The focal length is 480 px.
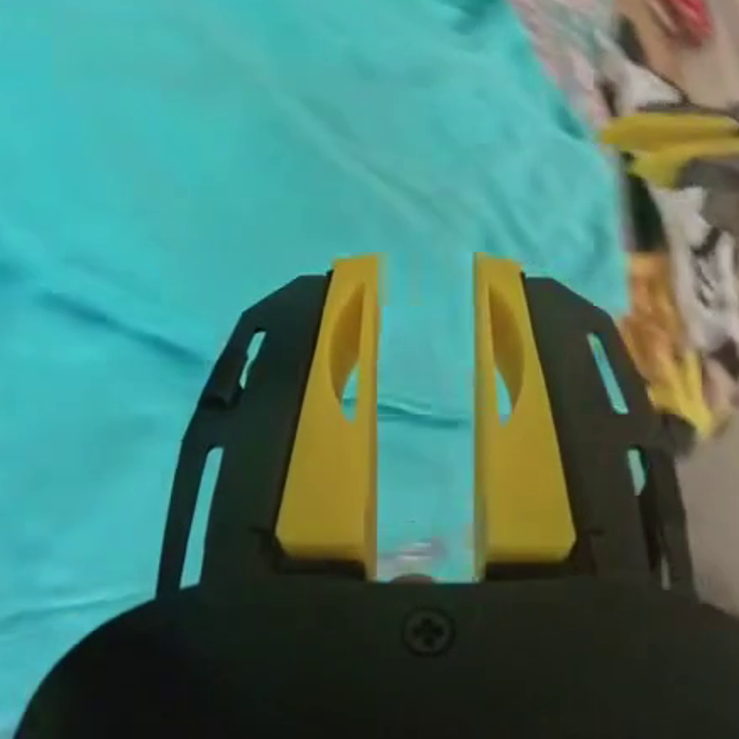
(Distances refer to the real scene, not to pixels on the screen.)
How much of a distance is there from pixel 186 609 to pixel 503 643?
40 mm

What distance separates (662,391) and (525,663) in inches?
26.80

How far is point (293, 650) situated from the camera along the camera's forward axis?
54 millimetres

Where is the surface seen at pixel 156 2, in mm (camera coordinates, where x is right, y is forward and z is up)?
(-124, 193, 186)

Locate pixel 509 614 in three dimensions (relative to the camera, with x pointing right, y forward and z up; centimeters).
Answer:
(1.6, 5.4, -3.1)

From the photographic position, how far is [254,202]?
9.13 inches

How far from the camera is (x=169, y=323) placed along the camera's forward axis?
20.7 cm

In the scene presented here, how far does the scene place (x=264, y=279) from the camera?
235 mm

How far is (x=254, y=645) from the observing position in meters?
0.06

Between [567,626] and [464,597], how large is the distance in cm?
1.3

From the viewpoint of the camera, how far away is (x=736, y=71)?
130.7 centimetres

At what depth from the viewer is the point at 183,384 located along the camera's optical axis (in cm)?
21.5

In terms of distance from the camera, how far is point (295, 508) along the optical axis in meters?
0.07

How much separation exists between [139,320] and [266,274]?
0.220 feet

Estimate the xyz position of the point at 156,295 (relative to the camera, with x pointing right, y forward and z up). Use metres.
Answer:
(-0.096, 0.203, 0.030)

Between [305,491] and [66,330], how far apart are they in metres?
0.16

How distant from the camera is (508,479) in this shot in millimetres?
74

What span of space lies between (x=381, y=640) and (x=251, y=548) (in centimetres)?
2.5
